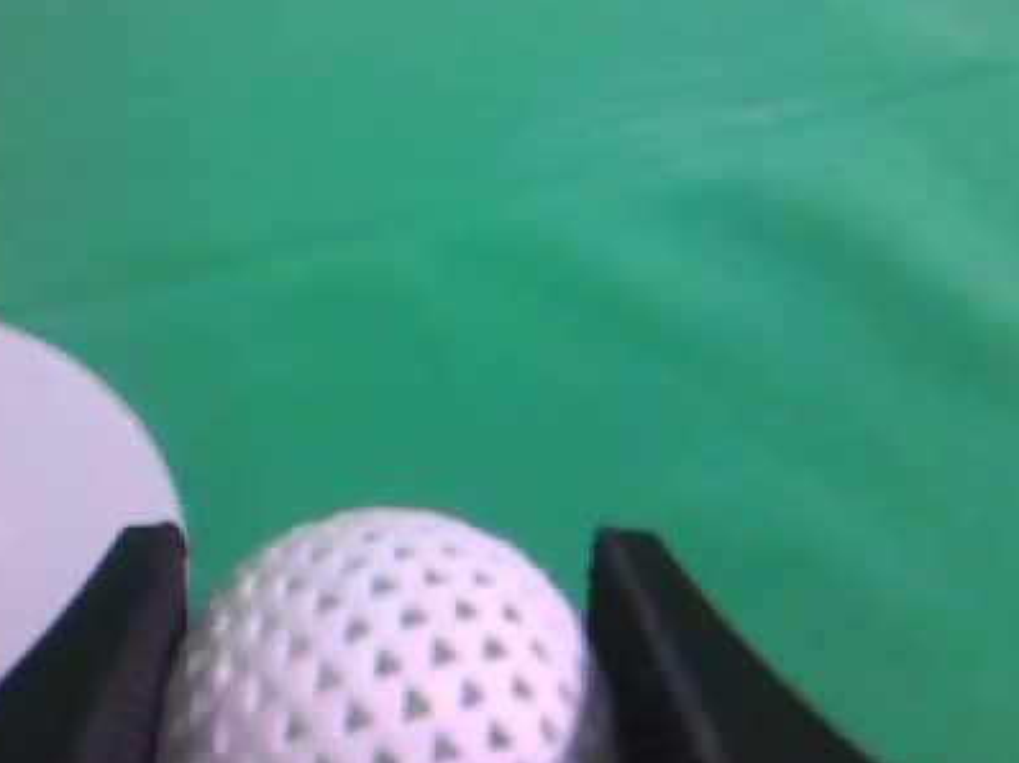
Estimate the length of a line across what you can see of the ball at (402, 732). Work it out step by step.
Actual size ≈ 3.4 cm
Edges: (167, 732), (602, 732)
Size in pixels = 602 - 167 = 435 px
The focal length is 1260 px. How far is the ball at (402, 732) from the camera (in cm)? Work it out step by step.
Depth = focal length × actual size / size in pixels = 1260 × 3.4 / 435 = 9.8 cm
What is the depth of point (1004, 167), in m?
0.280
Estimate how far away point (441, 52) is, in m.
0.276
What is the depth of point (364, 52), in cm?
27.6
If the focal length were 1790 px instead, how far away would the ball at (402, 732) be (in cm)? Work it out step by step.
Depth = focal length × actual size / size in pixels = 1790 × 3.4 / 435 = 14.0 cm
